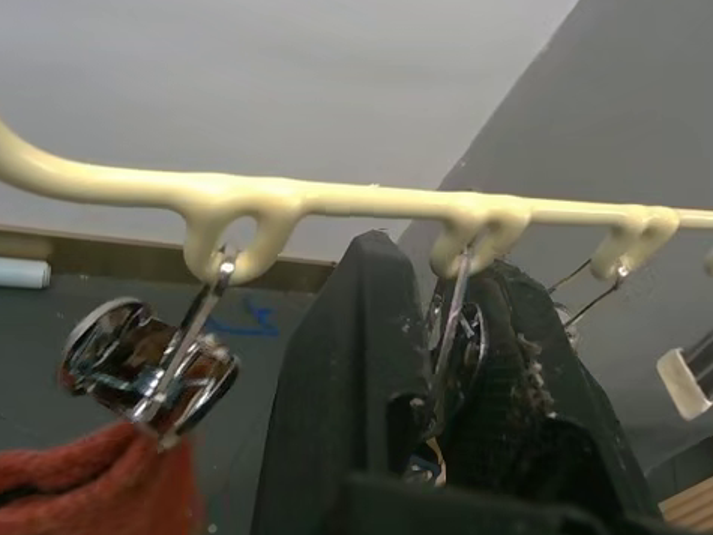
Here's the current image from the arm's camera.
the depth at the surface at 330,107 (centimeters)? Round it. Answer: 71 centimeters
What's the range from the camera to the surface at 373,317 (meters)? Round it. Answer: 0.07 meters
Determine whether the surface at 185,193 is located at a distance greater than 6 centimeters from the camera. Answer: yes
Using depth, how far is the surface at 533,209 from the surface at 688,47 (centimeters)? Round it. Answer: 56 centimeters
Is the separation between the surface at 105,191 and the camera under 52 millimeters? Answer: no
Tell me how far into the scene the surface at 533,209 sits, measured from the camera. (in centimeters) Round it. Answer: 9 centimeters
